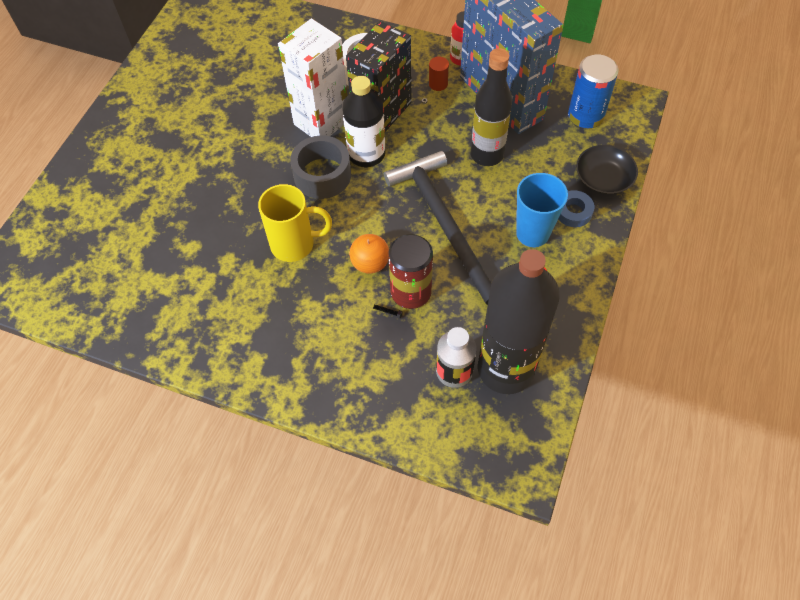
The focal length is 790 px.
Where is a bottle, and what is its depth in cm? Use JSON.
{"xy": [455, 358], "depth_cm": 111.9}
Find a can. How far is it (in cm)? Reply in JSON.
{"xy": [410, 271], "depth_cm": 115.7}
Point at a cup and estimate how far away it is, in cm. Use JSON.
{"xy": [539, 199], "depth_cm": 129.3}
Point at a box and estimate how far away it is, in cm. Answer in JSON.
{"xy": [384, 68], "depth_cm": 130.9}
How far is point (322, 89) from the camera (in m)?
1.331
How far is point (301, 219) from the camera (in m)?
1.229
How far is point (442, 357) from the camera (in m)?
1.128
